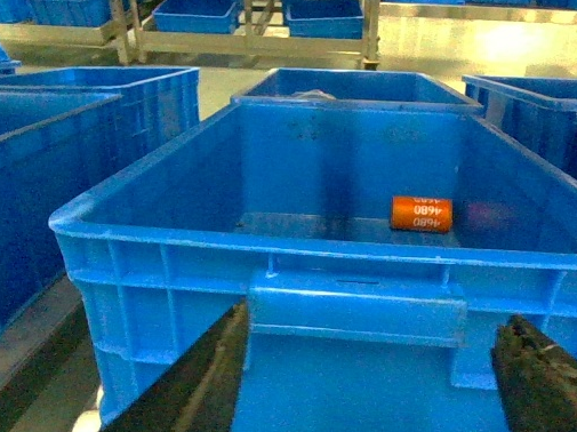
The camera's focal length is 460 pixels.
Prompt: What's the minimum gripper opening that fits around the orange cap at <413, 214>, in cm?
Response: 4.2 centimetres

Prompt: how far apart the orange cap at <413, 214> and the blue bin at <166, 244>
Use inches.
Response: 16.9 inches

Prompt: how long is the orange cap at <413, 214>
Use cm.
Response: 7.7 centimetres

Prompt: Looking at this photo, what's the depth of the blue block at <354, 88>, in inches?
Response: 41.1 inches

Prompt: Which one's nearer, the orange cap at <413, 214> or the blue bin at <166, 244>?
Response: The blue bin

